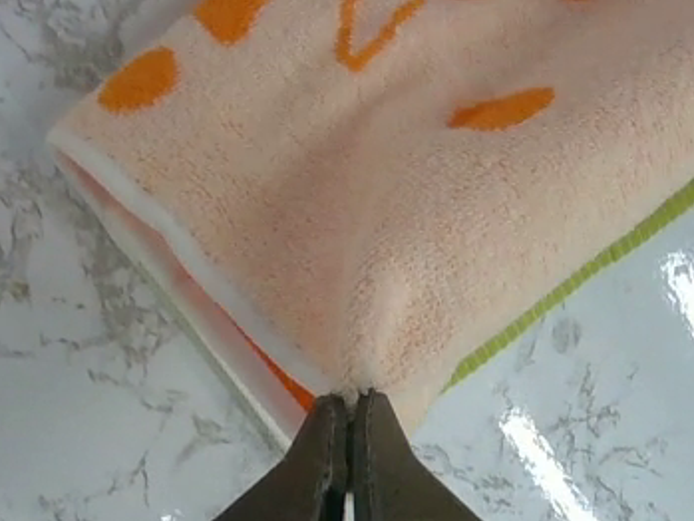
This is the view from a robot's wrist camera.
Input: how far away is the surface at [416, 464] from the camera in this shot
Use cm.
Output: 10 cm.
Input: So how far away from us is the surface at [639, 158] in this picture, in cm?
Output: 17 cm.
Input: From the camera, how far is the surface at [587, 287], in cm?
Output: 27 cm.
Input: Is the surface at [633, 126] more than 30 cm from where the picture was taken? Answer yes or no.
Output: No.
